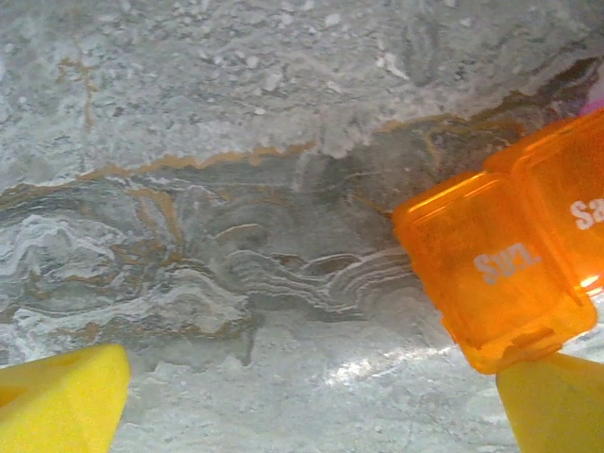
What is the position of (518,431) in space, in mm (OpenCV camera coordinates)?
(50, 48, 86)

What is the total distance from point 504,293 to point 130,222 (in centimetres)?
10.5

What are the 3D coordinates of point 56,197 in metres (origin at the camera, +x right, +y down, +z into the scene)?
(-0.076, -0.009, 0.112)

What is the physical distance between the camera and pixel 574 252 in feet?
0.278

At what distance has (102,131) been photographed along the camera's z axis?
10.8 cm

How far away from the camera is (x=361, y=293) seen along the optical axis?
0.114 metres

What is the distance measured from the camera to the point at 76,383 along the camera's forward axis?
7.4 centimetres

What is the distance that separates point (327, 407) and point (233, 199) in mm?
74

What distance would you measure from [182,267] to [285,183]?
0.041 meters

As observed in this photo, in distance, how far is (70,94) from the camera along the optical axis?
0.106m

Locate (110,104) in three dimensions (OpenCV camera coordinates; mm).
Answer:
(-57, -36, 106)

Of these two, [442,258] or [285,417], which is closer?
[442,258]

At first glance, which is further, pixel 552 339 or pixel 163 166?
pixel 163 166

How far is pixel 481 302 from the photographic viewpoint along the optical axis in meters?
0.088

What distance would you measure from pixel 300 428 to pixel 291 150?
9.1 cm

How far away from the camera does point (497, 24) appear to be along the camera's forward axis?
99 millimetres

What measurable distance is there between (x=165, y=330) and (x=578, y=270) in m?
0.115

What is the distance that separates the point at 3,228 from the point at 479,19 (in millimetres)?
153

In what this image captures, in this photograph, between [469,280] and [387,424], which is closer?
[469,280]

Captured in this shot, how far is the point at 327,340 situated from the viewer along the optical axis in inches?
4.60

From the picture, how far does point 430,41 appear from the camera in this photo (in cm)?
10.1
